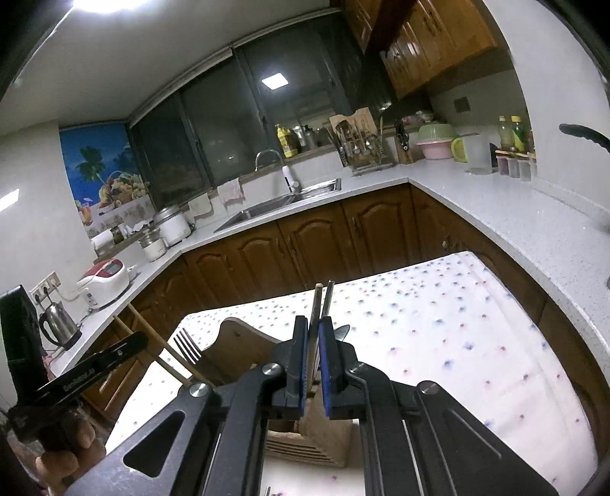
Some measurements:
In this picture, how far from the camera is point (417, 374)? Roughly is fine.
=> 0.3 meters
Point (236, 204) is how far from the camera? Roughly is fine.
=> 1.8 meters
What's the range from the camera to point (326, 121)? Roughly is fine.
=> 1.5 meters
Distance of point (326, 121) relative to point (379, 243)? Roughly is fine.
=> 1.1 meters
